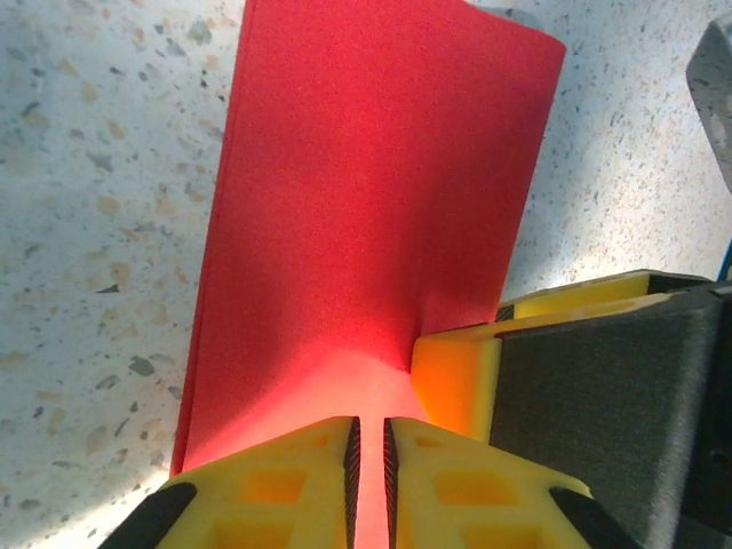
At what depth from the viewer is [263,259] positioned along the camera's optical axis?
0.091 meters

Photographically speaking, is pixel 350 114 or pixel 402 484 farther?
pixel 350 114

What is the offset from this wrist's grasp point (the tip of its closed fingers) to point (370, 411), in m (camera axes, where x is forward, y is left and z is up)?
(0.030, 0.000, -0.004)

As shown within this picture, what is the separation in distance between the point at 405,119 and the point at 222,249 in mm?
52

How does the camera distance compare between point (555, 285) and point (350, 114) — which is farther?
point (555, 285)

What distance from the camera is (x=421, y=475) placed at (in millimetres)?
66

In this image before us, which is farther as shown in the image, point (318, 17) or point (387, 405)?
point (387, 405)

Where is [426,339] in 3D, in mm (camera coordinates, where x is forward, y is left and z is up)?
(119, -16, -17)

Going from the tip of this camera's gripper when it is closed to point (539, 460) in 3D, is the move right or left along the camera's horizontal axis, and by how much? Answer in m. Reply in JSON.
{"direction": "right", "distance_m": 0.033}

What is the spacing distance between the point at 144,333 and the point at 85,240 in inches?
0.76

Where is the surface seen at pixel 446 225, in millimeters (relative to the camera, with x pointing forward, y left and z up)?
(124, -22, 13)

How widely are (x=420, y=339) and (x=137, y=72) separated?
0.088 meters

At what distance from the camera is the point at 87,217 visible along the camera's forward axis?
0.068 meters

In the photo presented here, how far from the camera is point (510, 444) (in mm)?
91

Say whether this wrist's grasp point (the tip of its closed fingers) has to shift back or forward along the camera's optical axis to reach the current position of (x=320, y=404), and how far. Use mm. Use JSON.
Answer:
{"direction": "forward", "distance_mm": 18}

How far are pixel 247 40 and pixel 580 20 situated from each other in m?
0.123

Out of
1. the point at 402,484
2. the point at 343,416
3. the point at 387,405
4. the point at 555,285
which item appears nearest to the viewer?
the point at 402,484

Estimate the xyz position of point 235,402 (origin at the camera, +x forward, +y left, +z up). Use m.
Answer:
(0.096, 0.028, -0.028)

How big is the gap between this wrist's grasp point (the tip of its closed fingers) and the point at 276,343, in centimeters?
2.9

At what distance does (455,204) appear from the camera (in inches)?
4.88

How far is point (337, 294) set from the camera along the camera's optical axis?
106 millimetres

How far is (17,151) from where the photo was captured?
0.197ft

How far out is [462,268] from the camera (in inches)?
5.26

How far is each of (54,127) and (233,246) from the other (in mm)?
34

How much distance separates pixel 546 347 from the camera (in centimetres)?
8.6

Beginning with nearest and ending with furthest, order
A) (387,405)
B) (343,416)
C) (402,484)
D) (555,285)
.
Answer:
(402,484)
(343,416)
(387,405)
(555,285)

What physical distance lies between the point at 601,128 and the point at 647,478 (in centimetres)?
14.6
